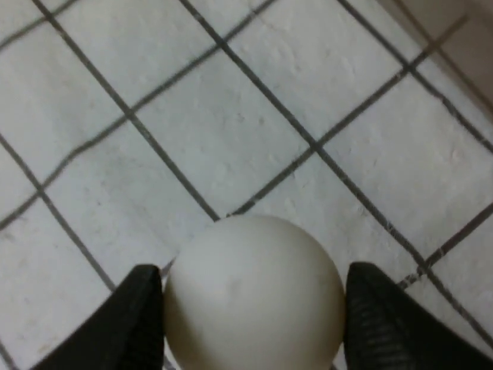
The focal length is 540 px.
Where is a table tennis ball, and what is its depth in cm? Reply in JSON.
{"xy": [254, 317], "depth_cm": 10.2}
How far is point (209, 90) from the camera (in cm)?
17.8
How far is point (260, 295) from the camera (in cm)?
10.3
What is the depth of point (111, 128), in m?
0.179
